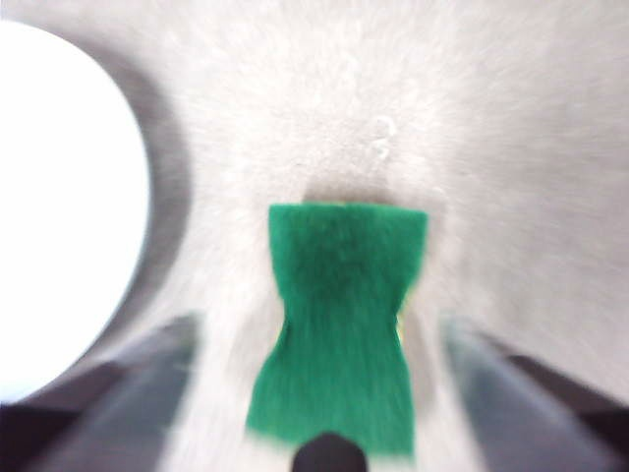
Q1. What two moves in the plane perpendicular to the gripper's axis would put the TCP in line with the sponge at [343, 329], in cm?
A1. Right by 0.9 cm / down by 2.7 cm.

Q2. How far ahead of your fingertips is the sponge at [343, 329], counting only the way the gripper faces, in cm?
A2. About 3.6 cm.

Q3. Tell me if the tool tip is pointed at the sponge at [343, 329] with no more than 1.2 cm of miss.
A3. No.

